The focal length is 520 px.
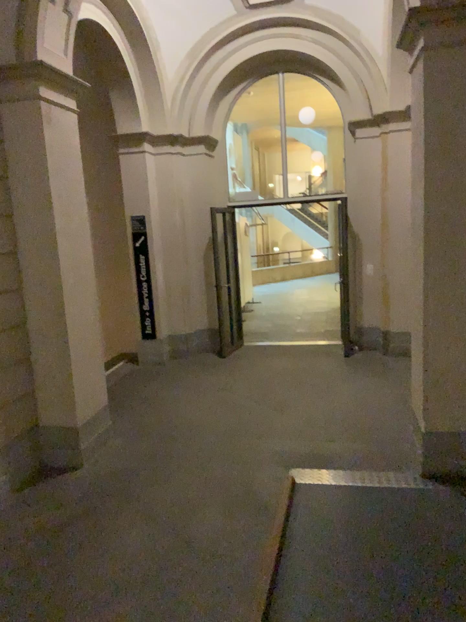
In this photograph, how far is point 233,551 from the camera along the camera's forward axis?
302 cm

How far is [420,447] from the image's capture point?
3.82 metres

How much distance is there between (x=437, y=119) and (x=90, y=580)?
3467 mm

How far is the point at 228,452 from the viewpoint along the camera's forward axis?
432 centimetres

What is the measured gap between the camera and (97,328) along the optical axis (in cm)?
466

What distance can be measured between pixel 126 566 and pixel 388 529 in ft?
4.96

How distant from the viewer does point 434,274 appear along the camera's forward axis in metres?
3.48

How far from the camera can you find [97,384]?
15.2 ft

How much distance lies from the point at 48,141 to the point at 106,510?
2.74 metres

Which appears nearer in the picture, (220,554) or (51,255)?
(220,554)

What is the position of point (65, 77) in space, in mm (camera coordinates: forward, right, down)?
(4008, -1302, -1787)

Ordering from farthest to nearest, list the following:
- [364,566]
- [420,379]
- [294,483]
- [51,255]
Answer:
[51,255] > [420,379] > [294,483] > [364,566]

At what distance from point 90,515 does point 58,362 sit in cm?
125

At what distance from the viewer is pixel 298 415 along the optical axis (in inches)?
196

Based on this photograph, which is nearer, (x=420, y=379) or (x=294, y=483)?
(x=294, y=483)

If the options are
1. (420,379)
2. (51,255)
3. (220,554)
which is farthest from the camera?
(51,255)

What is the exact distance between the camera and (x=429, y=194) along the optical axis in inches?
134

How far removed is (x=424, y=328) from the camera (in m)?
3.59

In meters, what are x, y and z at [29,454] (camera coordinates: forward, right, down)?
(4.02, -1.59, 1.12)

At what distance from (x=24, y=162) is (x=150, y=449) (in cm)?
254

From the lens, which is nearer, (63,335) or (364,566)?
(364,566)

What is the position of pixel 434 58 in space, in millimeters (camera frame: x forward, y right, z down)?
(3307, 1279, -1598)

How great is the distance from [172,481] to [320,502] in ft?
3.78
